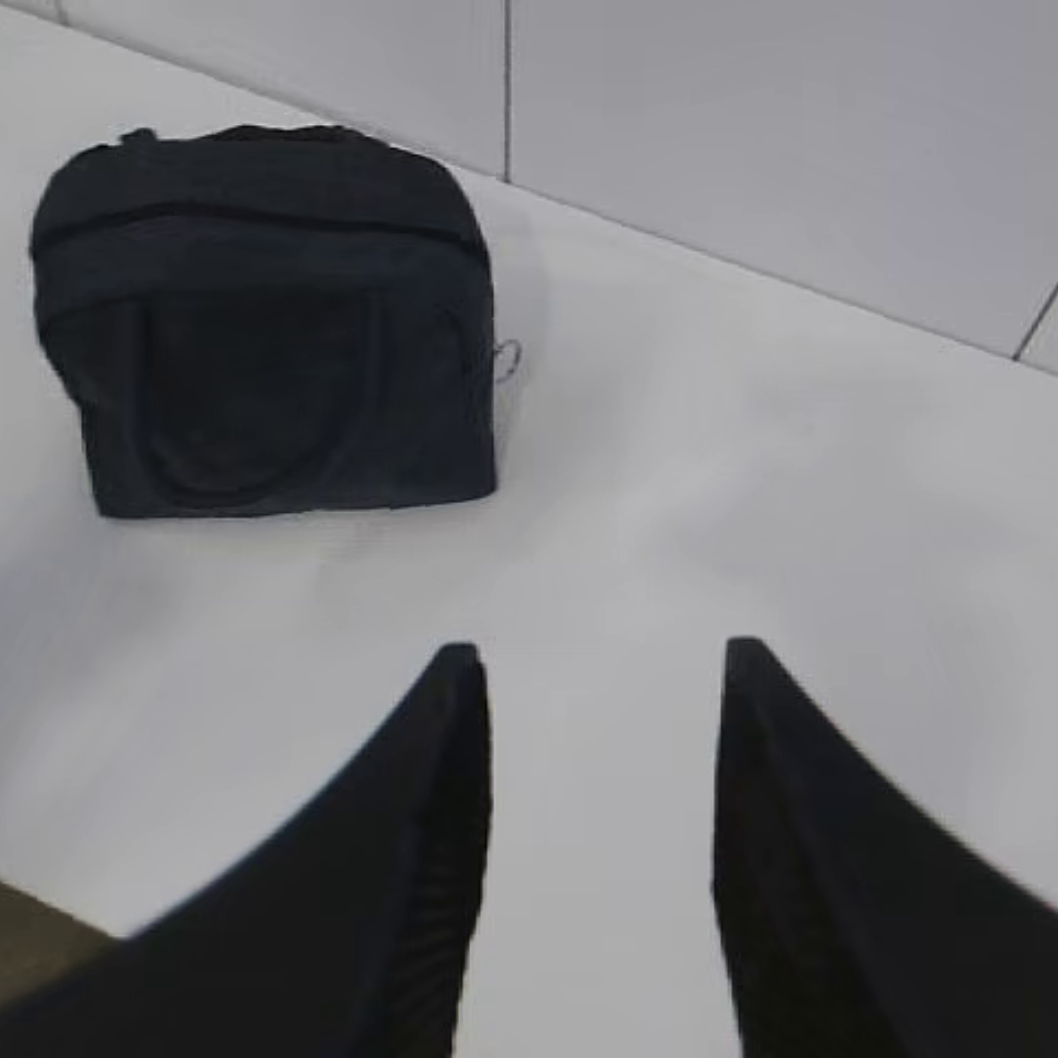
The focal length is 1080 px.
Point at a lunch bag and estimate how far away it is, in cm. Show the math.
Location: (263, 320)
Endpoints: (39, 330), (493, 311)
Apparent size = sqrt((493 - 39)^2 + (330 - 311)^2) = 454 px
True size ≈ 22.7 cm
Distance = focal length * true size / apparent size = 1080 * 22.7 / 454 = 54.0 cm
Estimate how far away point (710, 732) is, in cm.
61.0
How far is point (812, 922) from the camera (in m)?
0.076
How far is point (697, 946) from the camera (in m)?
0.544
